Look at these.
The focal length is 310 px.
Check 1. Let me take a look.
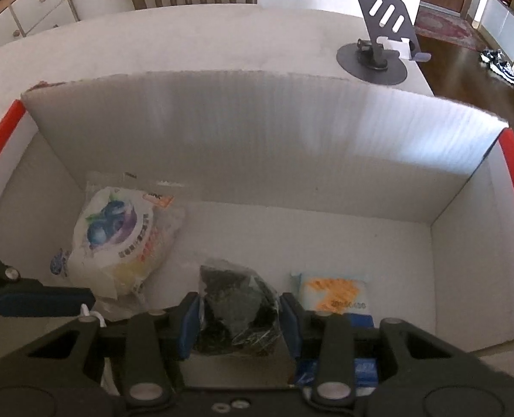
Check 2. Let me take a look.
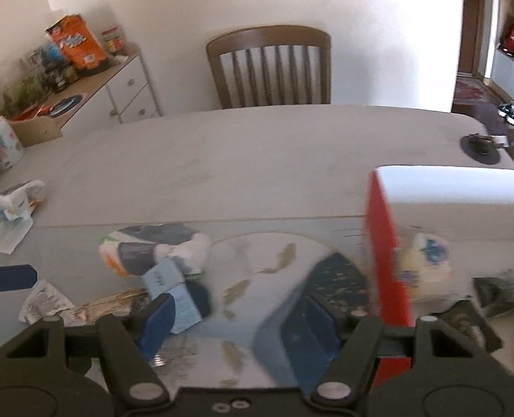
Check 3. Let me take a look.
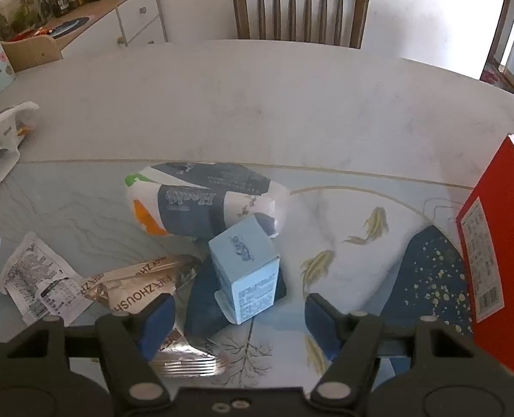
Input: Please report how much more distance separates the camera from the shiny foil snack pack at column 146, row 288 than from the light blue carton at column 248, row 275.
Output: 26 mm
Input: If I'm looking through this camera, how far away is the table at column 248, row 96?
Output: 385 mm
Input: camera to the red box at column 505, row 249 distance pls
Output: 179 mm
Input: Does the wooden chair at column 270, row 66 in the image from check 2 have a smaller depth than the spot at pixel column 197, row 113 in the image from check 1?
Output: no
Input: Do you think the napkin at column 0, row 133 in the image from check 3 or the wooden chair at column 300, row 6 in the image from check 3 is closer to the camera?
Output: the napkin
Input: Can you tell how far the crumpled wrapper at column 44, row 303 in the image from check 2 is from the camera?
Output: 321 mm
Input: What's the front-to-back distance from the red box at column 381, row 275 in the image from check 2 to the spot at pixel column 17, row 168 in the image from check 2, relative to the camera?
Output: 385 mm
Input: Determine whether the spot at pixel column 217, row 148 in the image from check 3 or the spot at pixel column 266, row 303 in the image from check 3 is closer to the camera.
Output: the spot at pixel column 266, row 303 in the image from check 3
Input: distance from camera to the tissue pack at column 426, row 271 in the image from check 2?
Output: 260 mm
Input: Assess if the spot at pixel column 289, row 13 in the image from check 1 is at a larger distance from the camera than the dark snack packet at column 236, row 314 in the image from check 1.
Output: yes
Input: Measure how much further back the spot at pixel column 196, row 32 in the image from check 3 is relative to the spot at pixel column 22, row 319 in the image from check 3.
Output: 868 mm
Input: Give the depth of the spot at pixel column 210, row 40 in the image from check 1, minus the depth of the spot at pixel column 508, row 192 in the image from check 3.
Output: 162 mm
